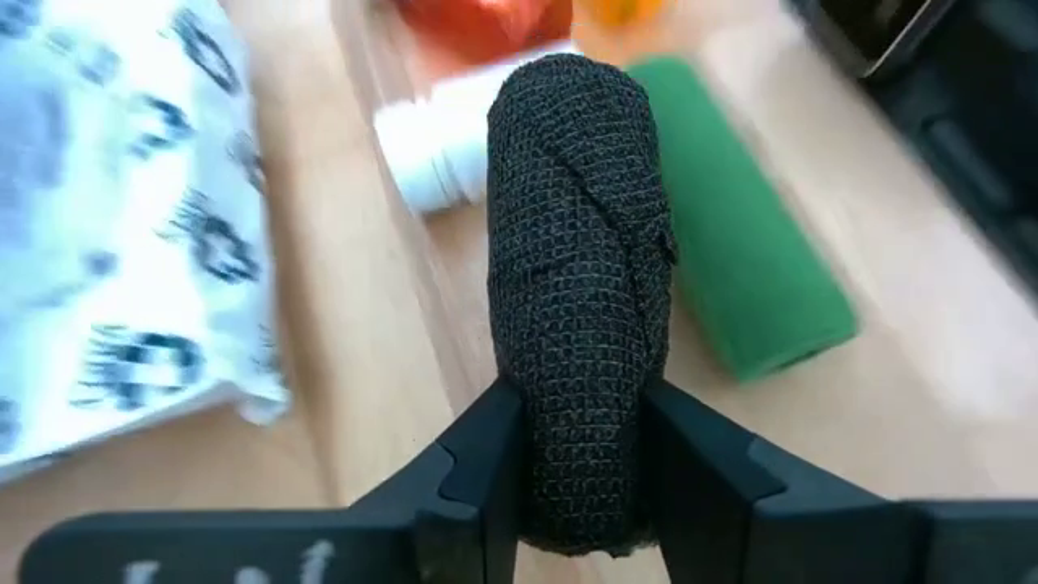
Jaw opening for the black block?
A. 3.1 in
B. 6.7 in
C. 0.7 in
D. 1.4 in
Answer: D
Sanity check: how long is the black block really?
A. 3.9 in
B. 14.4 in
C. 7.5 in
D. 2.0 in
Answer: A
